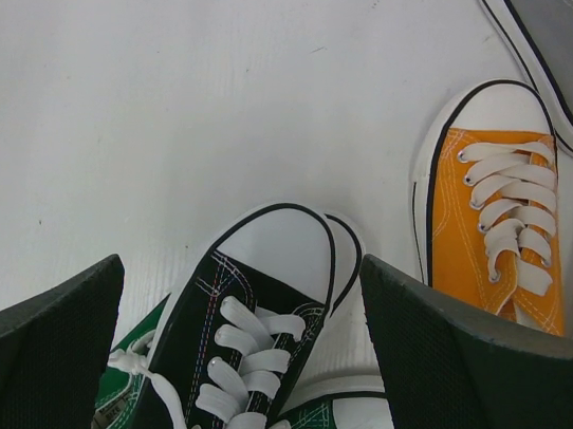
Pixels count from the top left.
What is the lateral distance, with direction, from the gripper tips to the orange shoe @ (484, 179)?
right: 0.158 metres
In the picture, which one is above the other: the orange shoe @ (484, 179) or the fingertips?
the orange shoe @ (484, 179)
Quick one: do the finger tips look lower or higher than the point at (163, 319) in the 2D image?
higher
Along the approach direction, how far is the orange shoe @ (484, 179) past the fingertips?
0.104 metres
